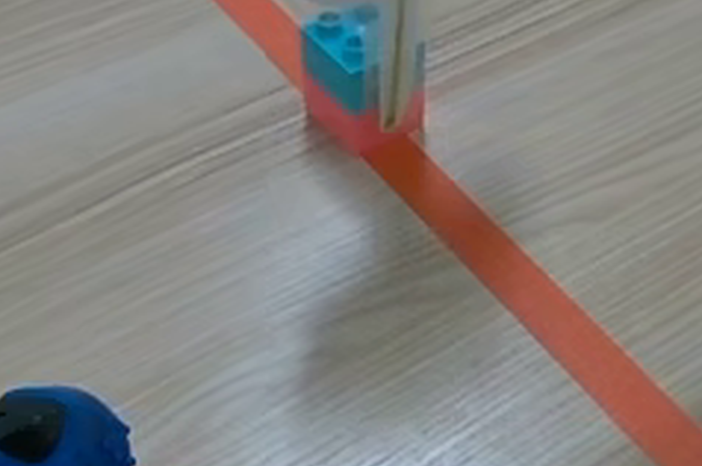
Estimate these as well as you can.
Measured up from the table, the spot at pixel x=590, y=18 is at 0.0 centimeters.
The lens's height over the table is 29.7 centimeters.
